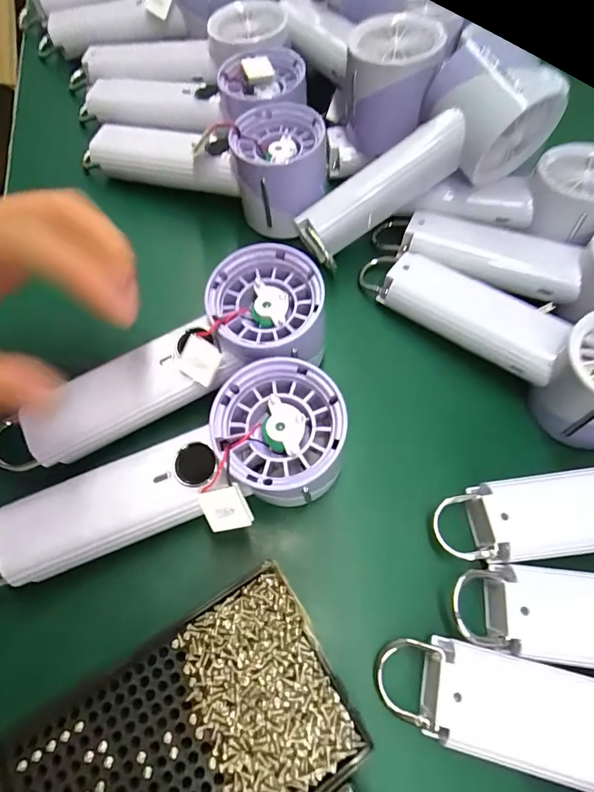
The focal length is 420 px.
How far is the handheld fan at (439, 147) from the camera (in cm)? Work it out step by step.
Edges: (328, 268), (532, 66)
Actual size ~ 19.5 cm
Size in the image = sqrt((532 - 328)**2 + (268 - 66)**2) = 287 px
Depth = focal length * actual size / size in the image = 420 * 19.5 / 287 = 28.5 cm
